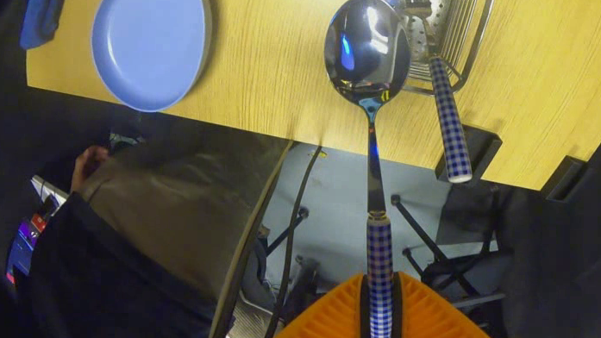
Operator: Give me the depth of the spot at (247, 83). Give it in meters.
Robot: approx. 0.297 m
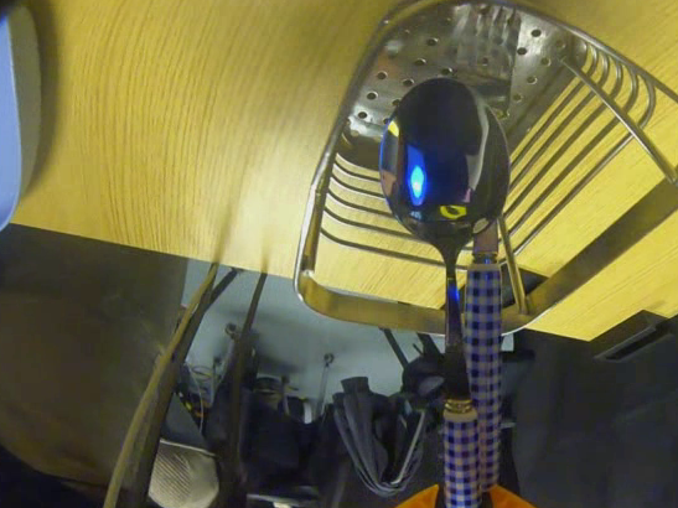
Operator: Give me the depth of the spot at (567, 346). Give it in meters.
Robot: approx. 0.789 m
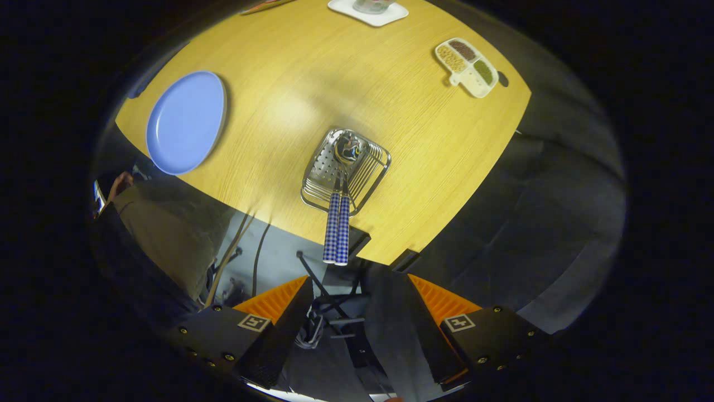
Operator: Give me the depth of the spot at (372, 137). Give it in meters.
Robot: approx. 0.285 m
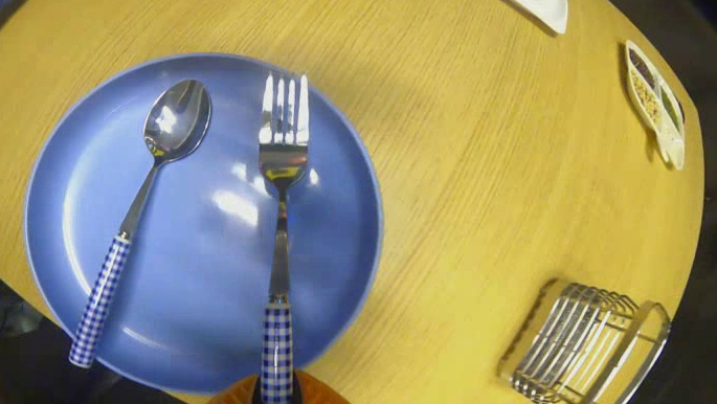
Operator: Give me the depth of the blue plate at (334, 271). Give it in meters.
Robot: approx. 0.182 m
